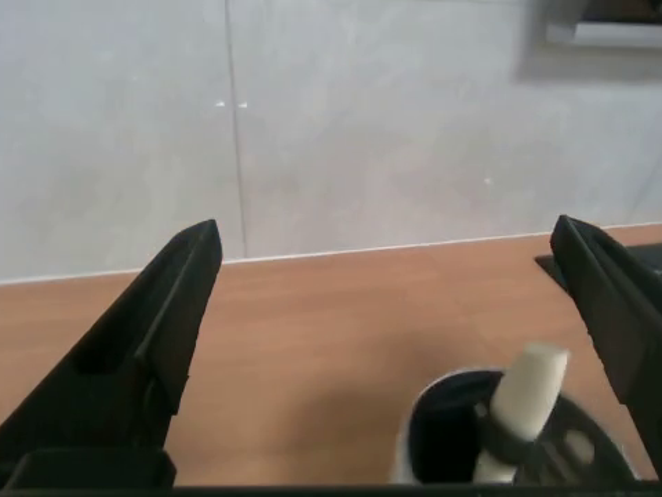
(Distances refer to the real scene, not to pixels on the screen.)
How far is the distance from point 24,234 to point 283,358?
0.408m

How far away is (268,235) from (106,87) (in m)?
0.305

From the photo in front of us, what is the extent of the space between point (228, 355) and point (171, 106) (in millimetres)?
326

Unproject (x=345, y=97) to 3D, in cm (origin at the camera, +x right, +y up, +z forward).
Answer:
(2.1, 21.2, 62.9)

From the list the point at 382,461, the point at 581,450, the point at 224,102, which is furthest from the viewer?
the point at 224,102

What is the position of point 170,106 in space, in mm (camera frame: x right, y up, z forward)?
(-205, 182, 586)

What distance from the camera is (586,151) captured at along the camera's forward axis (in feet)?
2.604

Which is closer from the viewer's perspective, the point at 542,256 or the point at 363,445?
the point at 363,445

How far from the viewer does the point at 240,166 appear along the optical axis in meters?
0.657

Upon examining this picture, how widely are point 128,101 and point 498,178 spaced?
23.25 inches

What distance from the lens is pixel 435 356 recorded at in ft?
1.967

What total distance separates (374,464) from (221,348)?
24.3 cm

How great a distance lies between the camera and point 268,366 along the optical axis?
0.568 meters

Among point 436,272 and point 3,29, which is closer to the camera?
point 3,29

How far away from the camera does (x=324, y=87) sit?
2.018 feet

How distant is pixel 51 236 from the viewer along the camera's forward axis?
0.658 m

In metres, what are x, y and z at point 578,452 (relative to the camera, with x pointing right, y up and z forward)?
(0.159, -0.131, 0.276)

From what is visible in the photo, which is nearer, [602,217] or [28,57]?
[28,57]

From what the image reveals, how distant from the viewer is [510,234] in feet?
2.866

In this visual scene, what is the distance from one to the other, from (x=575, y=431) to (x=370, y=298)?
41.7cm

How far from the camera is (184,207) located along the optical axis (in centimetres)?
67.7

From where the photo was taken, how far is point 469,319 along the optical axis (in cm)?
66.6

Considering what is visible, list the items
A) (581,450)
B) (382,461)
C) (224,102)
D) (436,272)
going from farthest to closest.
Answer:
(436,272)
(224,102)
(382,461)
(581,450)
